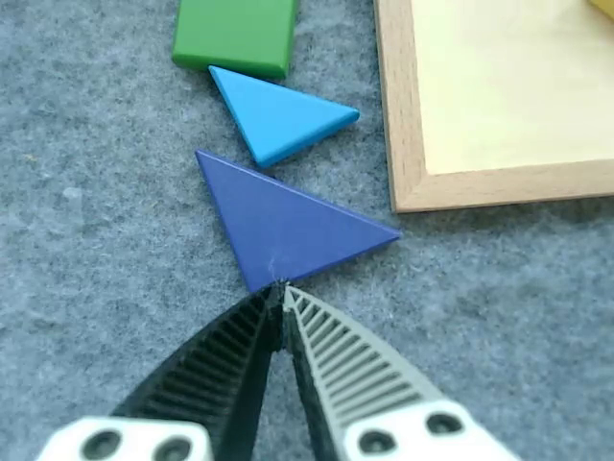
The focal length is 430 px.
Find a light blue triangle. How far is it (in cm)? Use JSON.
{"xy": [279, 119], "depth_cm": 12.7}
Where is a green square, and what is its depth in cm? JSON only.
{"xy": [235, 33], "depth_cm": 12.9}
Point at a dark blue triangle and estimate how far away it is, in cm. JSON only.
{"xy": [283, 226], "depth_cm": 12.4}
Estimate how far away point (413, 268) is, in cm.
13.0
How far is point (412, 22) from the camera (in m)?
0.127
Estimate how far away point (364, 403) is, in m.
0.081
